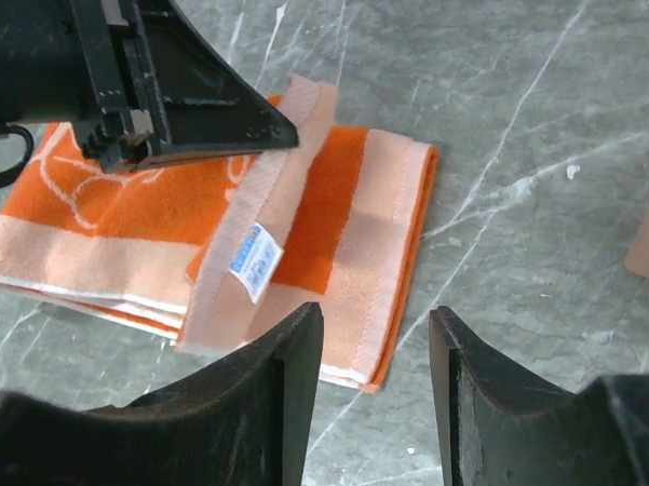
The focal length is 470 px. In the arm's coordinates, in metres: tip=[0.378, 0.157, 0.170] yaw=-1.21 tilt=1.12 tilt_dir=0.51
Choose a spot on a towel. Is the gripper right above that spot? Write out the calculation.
Towel: pixel (131, 247)
Going straight down, the gripper lands at: (459, 340)
Offset right in the picture ≈ -0.247 m
Offset up in the picture ≈ 0.073 m
Picture right, in the arm's axes = (cos(yaw), sin(yaw)) = (cos(-1.21), sin(-1.21)) = (0.353, -0.936)
Picture up, in the arm's axes = (-sin(yaw), cos(yaw)) = (0.936, 0.353)
Move = offset right × picture right + offset up × picture up = -0.247 × (0.353, -0.936) + 0.073 × (0.936, 0.353) = (-0.019, 0.257) m
Goal = tip + move = (0.378, 0.157) + (-0.019, 0.257) = (0.359, 0.414) m
Length of the move = √((-0.019)² + 0.257²) = 0.258 m
Lined up (within 0.02 m)? 0.258 ≥ 0.02, so no
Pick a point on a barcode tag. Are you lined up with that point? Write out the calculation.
Barcode tag: pixel (258, 256)
Going straight down, the gripper lands at: (459, 340)
Offset right in the picture ≈ -0.093 m
Offset up in the picture ≈ 0.043 m
Picture right, in the arm's axes = (cos(yaw), sin(yaw)) = (cos(-1.21), sin(-1.21)) = (0.353, -0.936)
Picture up, in the arm's axes = (-sin(yaw), cos(yaw)) = (0.936, 0.353)
Move = offset right × picture right + offset up × picture up = -0.093 × (0.353, -0.936) + 0.043 × (0.936, 0.353) = (0.007, 0.102) m
Goal = tip + move = (0.378, 0.157) + (0.007, 0.102) = (0.385, 0.259) m
Length of the move = √(0.007² + 0.102²) = 0.102 m
Lined up (within 0.02 m)? 0.102 ≥ 0.02, so no
